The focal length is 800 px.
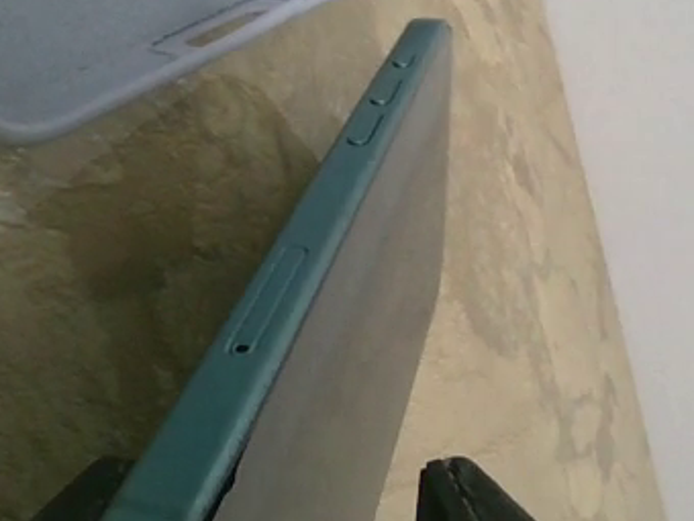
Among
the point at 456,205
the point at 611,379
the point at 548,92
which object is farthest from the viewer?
the point at 611,379

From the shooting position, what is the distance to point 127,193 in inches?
4.82

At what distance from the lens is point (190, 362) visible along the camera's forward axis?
0.13 metres

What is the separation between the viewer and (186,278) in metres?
0.13

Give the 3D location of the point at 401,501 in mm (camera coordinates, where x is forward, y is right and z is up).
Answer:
(188, 12, -55)

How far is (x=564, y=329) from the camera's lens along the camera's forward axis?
1.016 feet

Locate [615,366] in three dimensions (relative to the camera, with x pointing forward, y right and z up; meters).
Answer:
(0.368, 0.119, -0.047)

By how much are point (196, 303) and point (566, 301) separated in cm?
21.2

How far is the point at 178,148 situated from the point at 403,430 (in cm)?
9.3

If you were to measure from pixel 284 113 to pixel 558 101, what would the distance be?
203 millimetres

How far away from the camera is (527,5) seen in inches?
12.42

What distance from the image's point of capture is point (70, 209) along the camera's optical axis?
0.11m

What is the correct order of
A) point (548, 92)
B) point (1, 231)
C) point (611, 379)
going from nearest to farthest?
point (1, 231) < point (548, 92) < point (611, 379)

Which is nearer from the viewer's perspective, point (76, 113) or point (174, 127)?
point (76, 113)

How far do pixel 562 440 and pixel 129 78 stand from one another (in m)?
0.23

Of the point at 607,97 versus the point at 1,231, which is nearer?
the point at 1,231

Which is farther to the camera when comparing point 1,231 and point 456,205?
point 456,205

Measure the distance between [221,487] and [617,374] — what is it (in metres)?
0.33

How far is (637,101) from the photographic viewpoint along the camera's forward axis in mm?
337

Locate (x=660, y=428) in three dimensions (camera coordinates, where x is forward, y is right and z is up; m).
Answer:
(0.403, 0.151, -0.080)

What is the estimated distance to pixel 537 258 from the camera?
0.959 ft

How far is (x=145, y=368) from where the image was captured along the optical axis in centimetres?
12.3

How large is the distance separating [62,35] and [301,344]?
5.1cm
